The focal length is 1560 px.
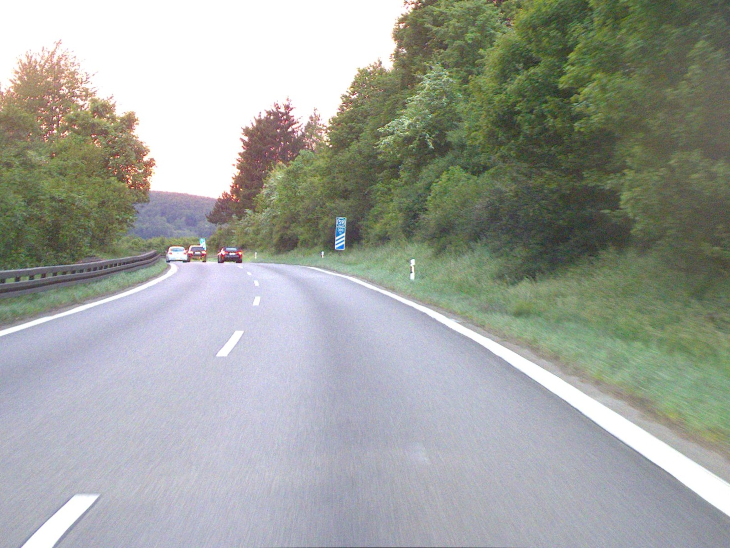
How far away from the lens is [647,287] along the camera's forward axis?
30.5 metres

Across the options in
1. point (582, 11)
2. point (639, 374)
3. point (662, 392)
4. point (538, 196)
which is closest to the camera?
point (662, 392)

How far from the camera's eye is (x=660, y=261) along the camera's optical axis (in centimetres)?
3237

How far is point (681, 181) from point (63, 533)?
20.5 m

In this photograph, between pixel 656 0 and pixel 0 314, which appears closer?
pixel 656 0

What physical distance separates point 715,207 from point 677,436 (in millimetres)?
14674

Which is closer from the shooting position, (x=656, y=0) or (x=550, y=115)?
(x=656, y=0)

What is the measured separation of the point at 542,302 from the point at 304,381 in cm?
1451

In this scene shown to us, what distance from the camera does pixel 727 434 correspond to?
12.0 meters

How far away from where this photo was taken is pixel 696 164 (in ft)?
81.8

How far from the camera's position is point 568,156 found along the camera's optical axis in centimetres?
4084

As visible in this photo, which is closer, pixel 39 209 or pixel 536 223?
pixel 536 223

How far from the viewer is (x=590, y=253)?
3825 centimetres

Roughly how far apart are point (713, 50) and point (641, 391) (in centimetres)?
849

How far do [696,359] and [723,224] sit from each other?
11.9 m

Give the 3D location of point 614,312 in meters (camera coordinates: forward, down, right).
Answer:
(26.39, 0.64, 4.22)

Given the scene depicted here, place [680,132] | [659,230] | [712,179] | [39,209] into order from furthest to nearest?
[39,209]
[659,230]
[680,132]
[712,179]

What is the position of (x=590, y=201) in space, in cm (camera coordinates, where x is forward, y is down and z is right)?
(3960, -183, 571)

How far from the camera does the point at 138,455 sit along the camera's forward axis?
1105 centimetres

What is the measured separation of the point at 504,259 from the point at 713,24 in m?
25.4

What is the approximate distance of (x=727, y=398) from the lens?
13638 millimetres

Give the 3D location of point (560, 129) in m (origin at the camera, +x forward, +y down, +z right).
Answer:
(37.21, -3.41, 4.64)

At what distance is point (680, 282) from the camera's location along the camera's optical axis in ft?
96.3
